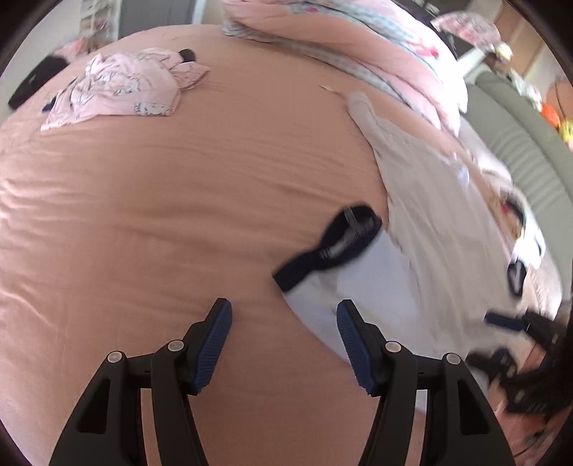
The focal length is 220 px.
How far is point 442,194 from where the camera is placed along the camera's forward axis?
251mm

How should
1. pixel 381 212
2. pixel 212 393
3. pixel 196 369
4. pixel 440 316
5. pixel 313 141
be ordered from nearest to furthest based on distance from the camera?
pixel 196 369 → pixel 212 393 → pixel 440 316 → pixel 381 212 → pixel 313 141

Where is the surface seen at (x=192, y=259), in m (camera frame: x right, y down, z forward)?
(-0.062, 0.011, 0.141)

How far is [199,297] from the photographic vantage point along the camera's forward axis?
13.0 cm

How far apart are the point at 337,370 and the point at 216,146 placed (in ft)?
0.737

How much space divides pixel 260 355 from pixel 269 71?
1.662 feet

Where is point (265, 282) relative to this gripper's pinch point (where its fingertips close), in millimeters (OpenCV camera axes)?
(-12, -10, 13)

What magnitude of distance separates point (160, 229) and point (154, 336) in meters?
0.078

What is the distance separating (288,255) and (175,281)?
8.0 cm

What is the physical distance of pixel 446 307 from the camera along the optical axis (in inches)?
6.34

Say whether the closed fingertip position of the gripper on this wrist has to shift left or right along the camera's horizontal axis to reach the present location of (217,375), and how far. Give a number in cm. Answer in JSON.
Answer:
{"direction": "left", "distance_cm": 3.9}

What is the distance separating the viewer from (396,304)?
0.504 ft

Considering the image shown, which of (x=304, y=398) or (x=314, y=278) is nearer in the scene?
(x=304, y=398)

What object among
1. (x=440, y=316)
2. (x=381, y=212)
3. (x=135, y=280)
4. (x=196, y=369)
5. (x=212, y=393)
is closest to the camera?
(x=196, y=369)

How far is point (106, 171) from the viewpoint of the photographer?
15.9 cm

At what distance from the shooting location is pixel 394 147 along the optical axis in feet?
0.915

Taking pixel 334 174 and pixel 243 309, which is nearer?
pixel 243 309

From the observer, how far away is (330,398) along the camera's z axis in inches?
4.39

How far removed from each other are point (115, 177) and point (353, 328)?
0.229m

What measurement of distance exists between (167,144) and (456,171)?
47.7cm

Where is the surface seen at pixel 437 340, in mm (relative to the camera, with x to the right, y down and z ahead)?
(135, 84, 145)

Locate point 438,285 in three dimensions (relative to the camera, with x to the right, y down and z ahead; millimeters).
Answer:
(148, 40, 170)

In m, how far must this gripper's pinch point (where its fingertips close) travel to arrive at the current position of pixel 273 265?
0.030

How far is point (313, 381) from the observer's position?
0.116 m

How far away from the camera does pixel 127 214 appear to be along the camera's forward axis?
145mm

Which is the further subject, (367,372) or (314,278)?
(314,278)

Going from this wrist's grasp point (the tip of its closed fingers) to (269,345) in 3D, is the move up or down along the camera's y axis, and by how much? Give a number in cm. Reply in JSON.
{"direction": "down", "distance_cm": 2.7}
